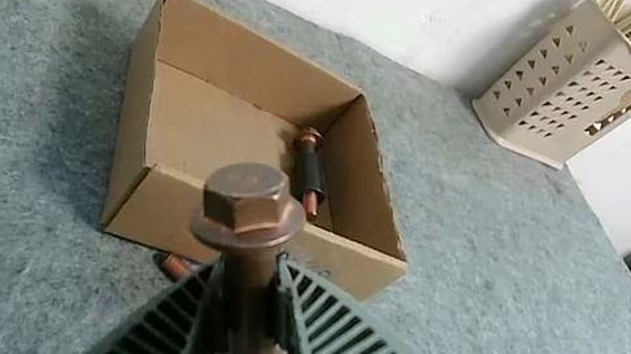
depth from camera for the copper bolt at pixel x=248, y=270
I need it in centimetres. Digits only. 11.7
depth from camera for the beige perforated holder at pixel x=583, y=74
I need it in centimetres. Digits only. 57.4
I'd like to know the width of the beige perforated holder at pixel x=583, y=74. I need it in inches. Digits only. 6.1
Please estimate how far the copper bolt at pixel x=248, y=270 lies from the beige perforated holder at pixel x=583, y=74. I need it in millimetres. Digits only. 567
